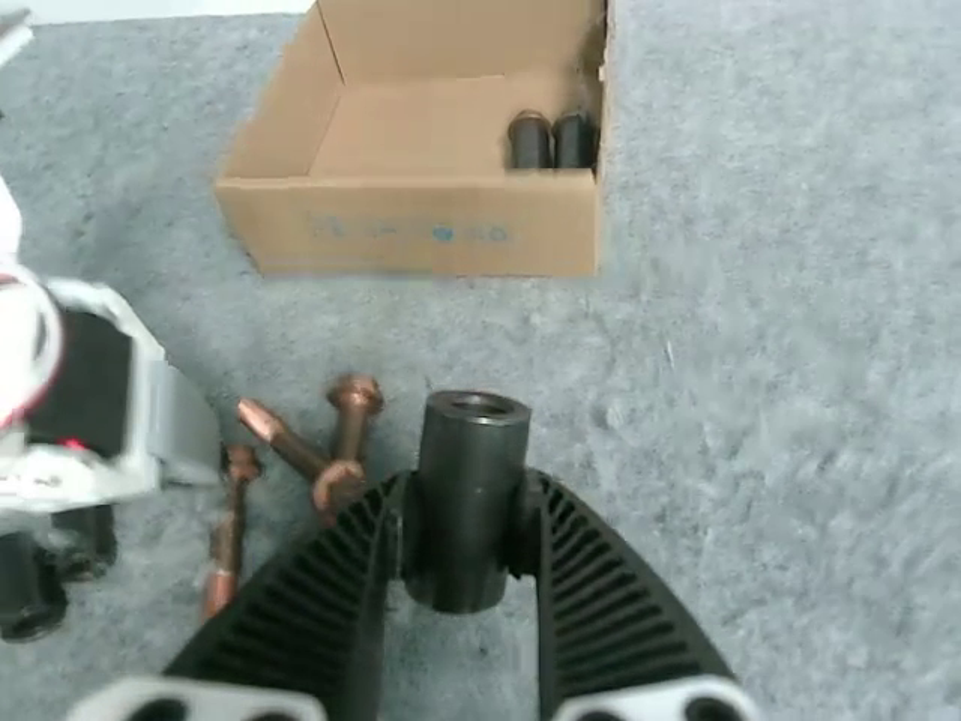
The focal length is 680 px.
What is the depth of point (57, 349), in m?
0.135
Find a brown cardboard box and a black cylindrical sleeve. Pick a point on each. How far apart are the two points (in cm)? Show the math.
Brown cardboard box: pixel (419, 227), depth ~ 26.5 cm
Black cylindrical sleeve: pixel (467, 479), depth ~ 11.6 cm
Offset in the image plane ~ 7.7 cm
Depth offset = 26.5 - 11.6 = 14.9 cm
Distance = sqrt(offset in the image plane**2 + depth offset**2) = sqrt(7.7**2 + 14.9**2) = 16.8 cm
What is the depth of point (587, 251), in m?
0.266
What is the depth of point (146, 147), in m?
0.379
